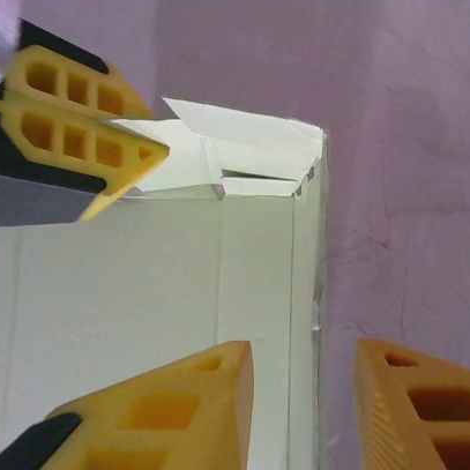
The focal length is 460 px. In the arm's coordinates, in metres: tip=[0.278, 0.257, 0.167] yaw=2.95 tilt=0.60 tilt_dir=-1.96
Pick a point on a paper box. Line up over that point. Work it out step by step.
Paper box: pixel (53, 313)
Where the gripper would land: (264, 296)
Offset right in the image ≈ -0.109 m
Offset up in the image ≈ -0.007 m
Image right, in the arm's axes = (cos(yaw), sin(yaw)) = (cos(2.95), sin(2.95)) = (-0.982, 0.190)
Image up, in the arm's axes = (-sin(yaw), cos(yaw)) = (-0.190, -0.982)
Move = offset right × image right + offset up × image up = -0.109 × (-0.982, 0.190) + (-0.007) × (-0.190, -0.982) = (0.108, -0.014) m
Target = tip + move = (0.278, 0.257) + (0.108, -0.014) = (0.386, 0.243) m
Length of the move = √(0.108² + (-0.014)²) = 0.109 m
Lined up before moving (within 0.02 m)? 0.109 ≥ 0.02, so no
